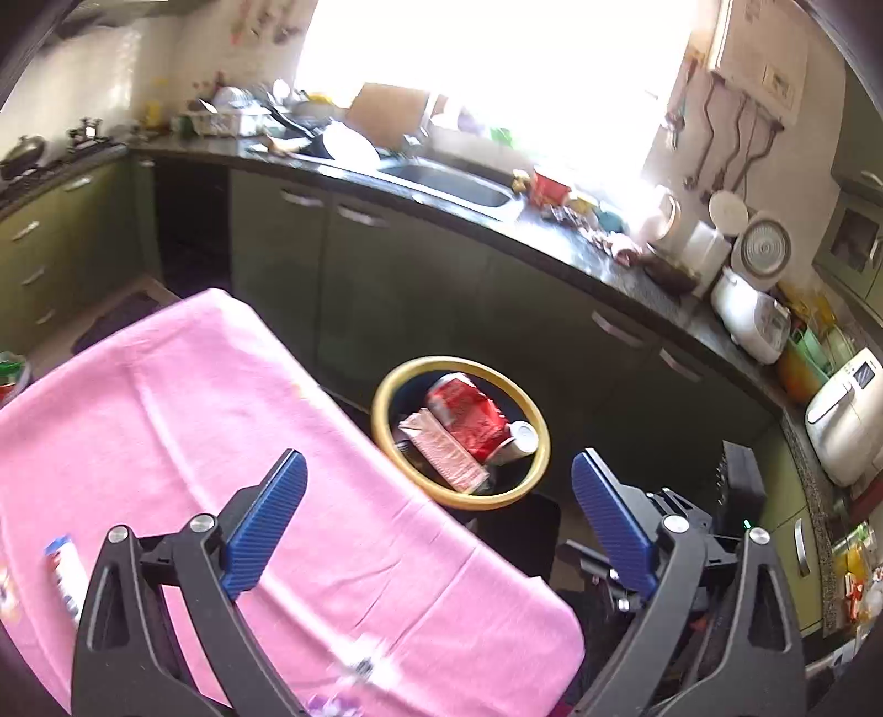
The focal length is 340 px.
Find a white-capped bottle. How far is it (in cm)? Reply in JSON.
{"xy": [522, 435], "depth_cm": 43.0}
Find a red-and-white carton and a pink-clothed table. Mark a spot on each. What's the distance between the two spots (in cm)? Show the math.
Red-and-white carton: pixel (441, 454), depth ≈ 37.5 cm
Pink-clothed table: pixel (192, 413), depth ≈ 26.3 cm
Gap in the image plane ≈ 24.8 cm
Depth gap = 37.5 - 26.3 = 11.2 cm
Total distance = √(gap in the image plane² + depth gap²) = √(24.8² + 11.2²) = 27.2 cm
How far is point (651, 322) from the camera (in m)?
0.61
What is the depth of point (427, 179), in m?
0.99
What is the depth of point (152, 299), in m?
1.27
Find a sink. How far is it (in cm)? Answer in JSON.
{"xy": [453, 182], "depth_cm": 98.0}
